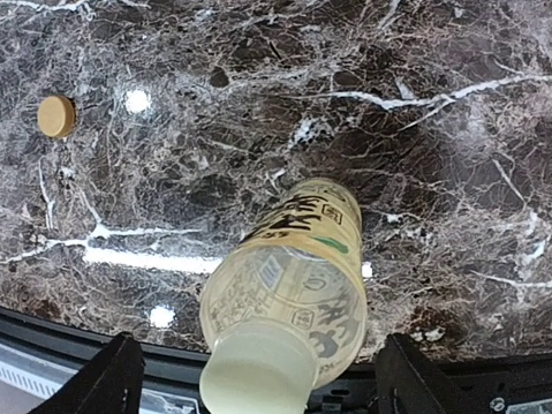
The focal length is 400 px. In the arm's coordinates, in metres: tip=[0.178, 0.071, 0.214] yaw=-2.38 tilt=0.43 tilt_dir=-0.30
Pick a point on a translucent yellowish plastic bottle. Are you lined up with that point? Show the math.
Translucent yellowish plastic bottle: at (279, 326)
Spot straight below the gripper: (261, 356)
Offset right in the image ≈ 0.003 m
Offset up in the image ≈ 0.004 m
Image right, in the arm's axes = (cos(yaw), sin(yaw)) = (cos(-2.38), sin(-2.38)) = (-0.724, -0.690)
Image up, in the arm's axes = (-sin(yaw), cos(yaw)) = (0.690, -0.724)
Move = offset right × image right + offset up × image up = 0.003 × (-0.724, -0.690) + 0.004 × (0.690, -0.724) = (0.001, -0.005) m
Target = tip + move = (0.178, 0.071) + (0.001, -0.005) = (0.179, 0.066) m
Distance to move = √(0.001² + (-0.005)²) = 0.005 m
Lined up (within 0.02 m)? 0.005 < 0.02, so yes
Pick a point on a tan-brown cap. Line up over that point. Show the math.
Tan-brown cap: at (57, 114)
Spot straight below the gripper: (261, 356)
Offset right in the image ≈ -0.238 m
Offset up in the image ≈ 0.074 m
Image right, in the arm's axes = (cos(yaw), sin(yaw)) = (cos(-2.38), sin(-2.38)) = (-0.724, -0.690)
Image up, in the arm's axes = (-sin(yaw), cos(yaw)) = (0.690, -0.724)
Move = offset right × image right + offset up × image up = -0.238 × (-0.724, -0.690) + 0.074 × (0.690, -0.724) = (0.223, 0.111) m
Target = tip + move = (0.178, 0.071) + (0.223, 0.111) = (0.401, 0.182) m
Distance to move = √(0.223² + 0.111²) = 0.249 m
Lined up before the move (within 0.02 m)? 0.249 ≥ 0.02, so no
